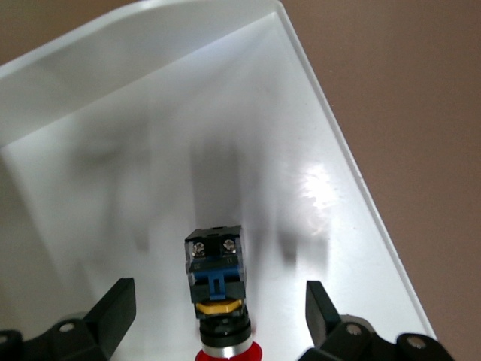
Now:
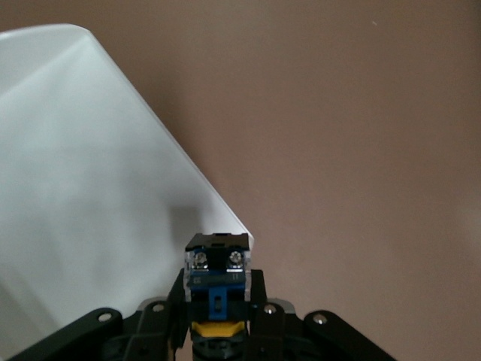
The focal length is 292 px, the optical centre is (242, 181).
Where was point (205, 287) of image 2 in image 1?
moved
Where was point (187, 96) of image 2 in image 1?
[335, 107]
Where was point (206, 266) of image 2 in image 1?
moved
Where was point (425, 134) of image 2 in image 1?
out of view
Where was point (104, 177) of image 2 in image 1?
[252, 230]
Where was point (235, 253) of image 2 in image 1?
moved
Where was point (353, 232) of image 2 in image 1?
out of view
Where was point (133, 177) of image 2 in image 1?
[293, 239]
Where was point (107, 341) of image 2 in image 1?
on the gripper
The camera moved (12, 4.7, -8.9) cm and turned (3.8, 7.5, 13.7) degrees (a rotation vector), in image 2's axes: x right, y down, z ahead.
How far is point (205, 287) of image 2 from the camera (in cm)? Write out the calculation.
Same point in image 1: it moved, so can't triangulate
Depth: about 13.2 cm
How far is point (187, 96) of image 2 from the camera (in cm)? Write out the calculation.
Same point in image 1: (335, 107)
Lens distortion: small
With the camera's turn undone = (335, 107) rotated by (-3.8, -7.5, -13.7) degrees = (277, 114)
Disparity in x = 277 - 187 = 90 px
Pixels from centre = 277 - 242 = 35 px
Depth = (focal length * move right - pixels from centre * move ahead) / disparity = (292 * 12 - 35 * (-8.9)) / 90 = (3504 - (-311.5)) / 90 = 3815.5 / 90 = 42.4 cm
